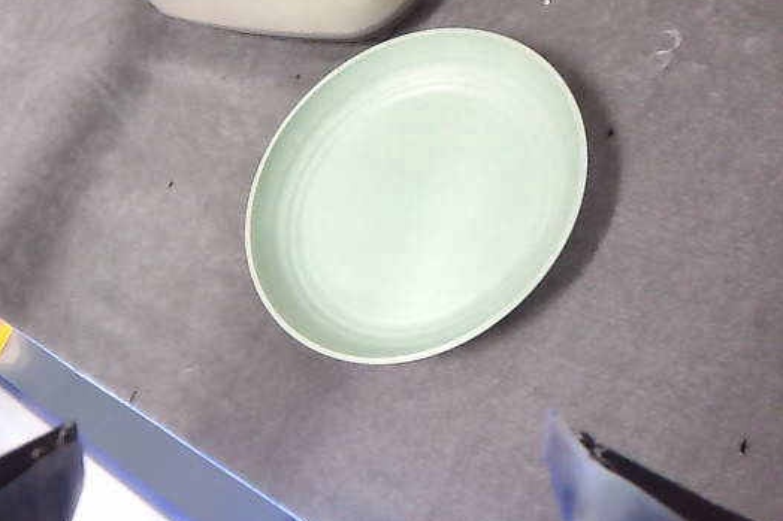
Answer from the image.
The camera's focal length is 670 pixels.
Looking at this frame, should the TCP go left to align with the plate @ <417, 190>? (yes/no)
no
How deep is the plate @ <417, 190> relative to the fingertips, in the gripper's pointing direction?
10.6 in
